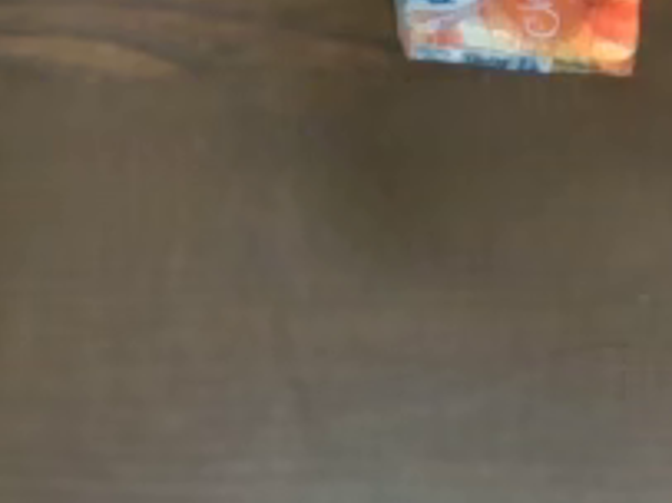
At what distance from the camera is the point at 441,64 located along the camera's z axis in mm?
352

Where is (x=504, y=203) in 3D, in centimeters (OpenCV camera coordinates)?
(5.4, -1.5, 34.2)

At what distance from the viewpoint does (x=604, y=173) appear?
340 mm

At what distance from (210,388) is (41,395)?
55 mm

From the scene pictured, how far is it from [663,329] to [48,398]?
19.7cm

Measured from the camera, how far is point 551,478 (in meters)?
0.326

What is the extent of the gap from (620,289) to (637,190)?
32 mm

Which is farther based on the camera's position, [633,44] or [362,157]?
[362,157]

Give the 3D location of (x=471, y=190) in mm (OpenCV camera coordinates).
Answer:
(44, -19, 344)

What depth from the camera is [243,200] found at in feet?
1.158

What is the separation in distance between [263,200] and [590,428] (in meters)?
0.127

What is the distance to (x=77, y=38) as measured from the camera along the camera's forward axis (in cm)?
36.9

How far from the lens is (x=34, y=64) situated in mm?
370

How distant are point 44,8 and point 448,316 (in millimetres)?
170

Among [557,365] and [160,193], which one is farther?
[160,193]

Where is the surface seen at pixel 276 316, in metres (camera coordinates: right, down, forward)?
(-0.018, 0.021, 0.345)

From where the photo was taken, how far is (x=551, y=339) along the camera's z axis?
333 mm

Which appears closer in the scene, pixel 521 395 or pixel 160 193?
pixel 521 395

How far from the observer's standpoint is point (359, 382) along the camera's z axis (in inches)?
13.33

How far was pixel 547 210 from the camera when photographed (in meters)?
0.340

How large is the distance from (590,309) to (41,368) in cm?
17.6
